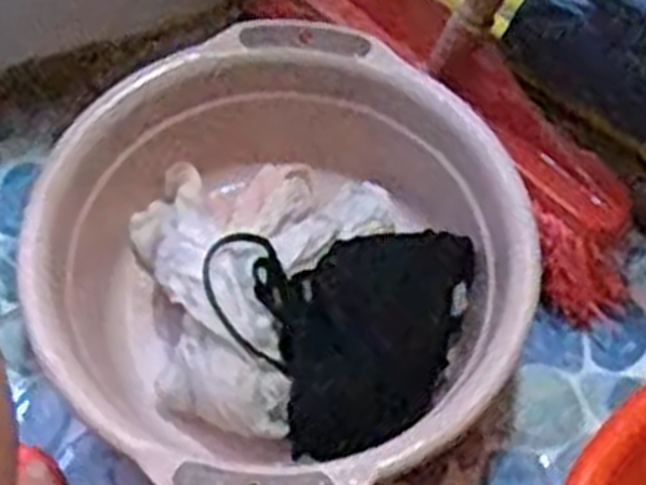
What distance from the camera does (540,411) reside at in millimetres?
750

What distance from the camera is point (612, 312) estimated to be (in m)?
0.770

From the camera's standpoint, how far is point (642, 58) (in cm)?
72.9

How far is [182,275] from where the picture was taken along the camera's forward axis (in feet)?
2.270

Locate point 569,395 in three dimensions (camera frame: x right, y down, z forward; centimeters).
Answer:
(16.6, 10.3, 75.6)

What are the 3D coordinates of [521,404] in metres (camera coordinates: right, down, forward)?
(0.133, 0.108, 0.751)

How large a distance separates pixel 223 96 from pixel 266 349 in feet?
0.579

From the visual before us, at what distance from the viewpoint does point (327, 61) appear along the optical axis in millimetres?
762

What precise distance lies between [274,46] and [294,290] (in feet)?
0.536

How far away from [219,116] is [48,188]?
0.135m

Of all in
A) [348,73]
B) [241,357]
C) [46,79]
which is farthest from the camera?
[46,79]

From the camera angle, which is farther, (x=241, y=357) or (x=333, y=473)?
(x=241, y=357)

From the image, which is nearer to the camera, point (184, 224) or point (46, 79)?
point (184, 224)

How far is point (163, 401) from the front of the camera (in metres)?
0.727

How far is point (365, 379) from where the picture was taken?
0.708 meters

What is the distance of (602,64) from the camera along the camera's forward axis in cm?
73.4

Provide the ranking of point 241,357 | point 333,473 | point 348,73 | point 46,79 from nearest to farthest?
point 333,473, point 241,357, point 348,73, point 46,79

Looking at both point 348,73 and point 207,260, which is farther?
point 348,73

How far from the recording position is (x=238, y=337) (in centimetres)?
68.7

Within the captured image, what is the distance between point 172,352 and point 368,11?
0.312 meters

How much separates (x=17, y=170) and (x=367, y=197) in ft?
0.833

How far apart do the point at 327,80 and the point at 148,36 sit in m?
0.172

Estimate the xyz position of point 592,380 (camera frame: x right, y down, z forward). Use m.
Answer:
(0.183, 0.094, 0.761)
